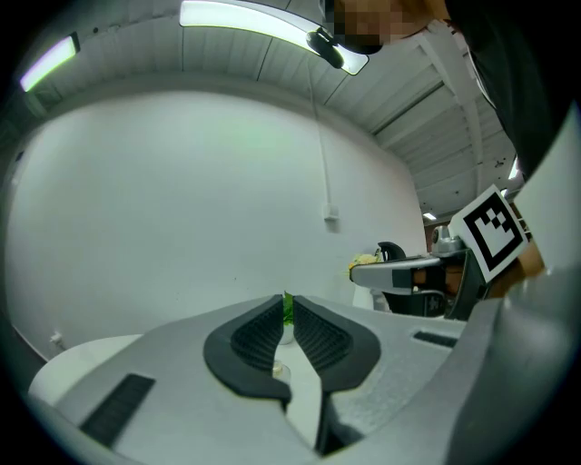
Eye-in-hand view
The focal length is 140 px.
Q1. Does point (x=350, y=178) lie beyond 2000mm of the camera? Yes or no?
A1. no

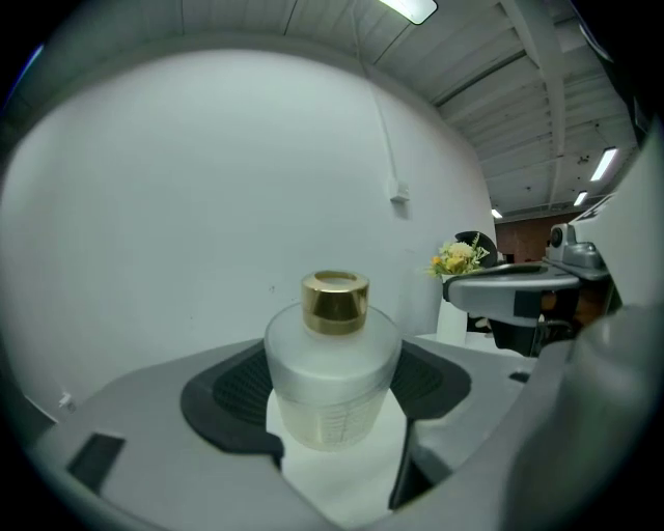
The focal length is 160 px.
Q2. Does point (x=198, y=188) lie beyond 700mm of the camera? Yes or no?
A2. no

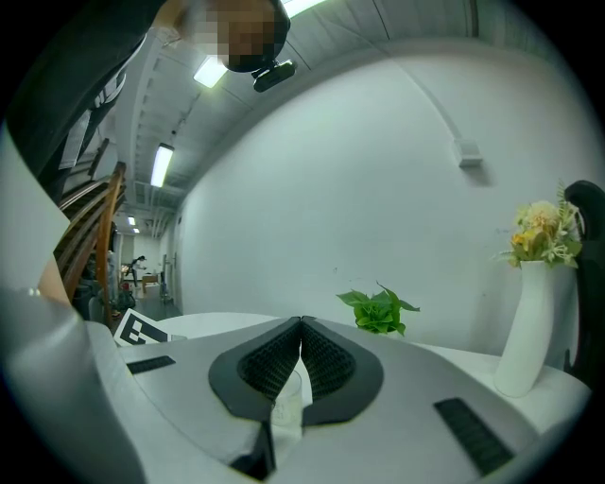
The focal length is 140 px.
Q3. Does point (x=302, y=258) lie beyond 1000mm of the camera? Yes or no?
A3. no

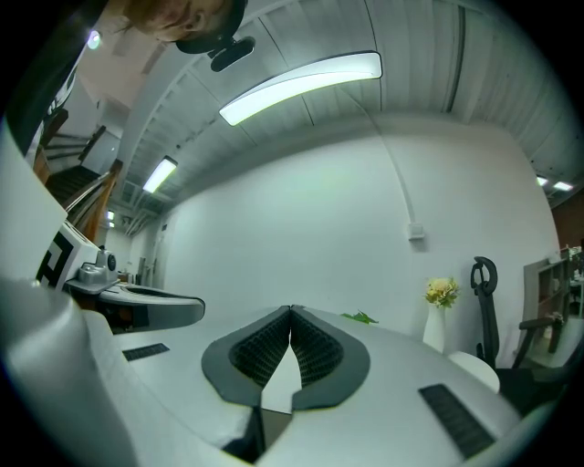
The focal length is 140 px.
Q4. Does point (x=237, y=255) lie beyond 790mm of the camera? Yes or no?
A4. yes

